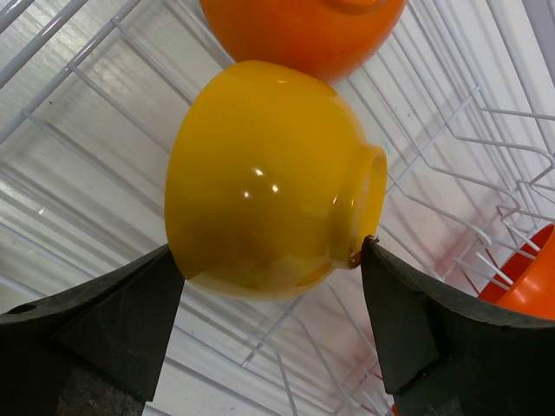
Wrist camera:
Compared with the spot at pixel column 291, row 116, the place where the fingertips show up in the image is lower.
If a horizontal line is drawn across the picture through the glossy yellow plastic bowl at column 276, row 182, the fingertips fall below it.
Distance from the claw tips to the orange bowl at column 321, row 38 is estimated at 10 centimeters.
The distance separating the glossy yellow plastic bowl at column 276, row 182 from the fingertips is 5 centimeters.
